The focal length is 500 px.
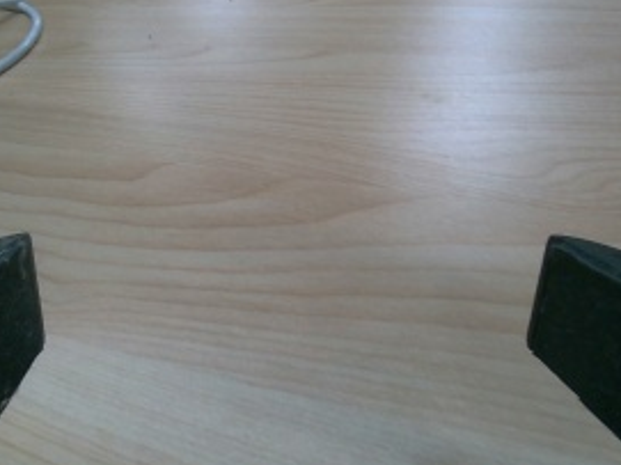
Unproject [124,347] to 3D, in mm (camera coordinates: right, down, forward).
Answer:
(-58, 36, 149)

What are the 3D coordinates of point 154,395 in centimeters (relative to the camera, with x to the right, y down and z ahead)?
(-4.5, 4.7, 13.9)

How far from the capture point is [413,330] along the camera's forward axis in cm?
15.2

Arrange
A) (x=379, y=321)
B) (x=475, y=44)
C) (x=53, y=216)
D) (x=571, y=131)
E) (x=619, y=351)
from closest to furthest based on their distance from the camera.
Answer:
(x=619, y=351), (x=379, y=321), (x=53, y=216), (x=571, y=131), (x=475, y=44)

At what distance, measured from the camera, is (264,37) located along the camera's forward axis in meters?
0.270

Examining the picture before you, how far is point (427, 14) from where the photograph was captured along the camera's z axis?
277mm

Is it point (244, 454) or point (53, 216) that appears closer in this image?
point (244, 454)

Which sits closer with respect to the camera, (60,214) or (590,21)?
(60,214)

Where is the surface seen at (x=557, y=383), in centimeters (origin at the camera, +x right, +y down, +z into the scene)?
(6.5, 4.0, 14.1)

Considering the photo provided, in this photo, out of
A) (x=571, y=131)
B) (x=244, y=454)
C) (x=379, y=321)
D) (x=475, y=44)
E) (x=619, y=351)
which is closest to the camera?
(x=619, y=351)

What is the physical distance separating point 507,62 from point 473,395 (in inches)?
6.51

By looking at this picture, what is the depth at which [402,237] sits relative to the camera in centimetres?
17.5

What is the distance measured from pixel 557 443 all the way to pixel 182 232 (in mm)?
128

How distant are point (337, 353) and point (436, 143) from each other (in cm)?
10.1

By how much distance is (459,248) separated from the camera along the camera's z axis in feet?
0.562

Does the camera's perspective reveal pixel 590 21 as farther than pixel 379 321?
Yes

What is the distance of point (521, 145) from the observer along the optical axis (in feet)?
0.668

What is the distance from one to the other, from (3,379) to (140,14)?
0.284 meters

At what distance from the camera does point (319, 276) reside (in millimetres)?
165

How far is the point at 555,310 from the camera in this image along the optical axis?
0.302ft

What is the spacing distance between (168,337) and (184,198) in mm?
61

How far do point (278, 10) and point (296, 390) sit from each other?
0.232 m

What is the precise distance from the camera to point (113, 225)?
183mm
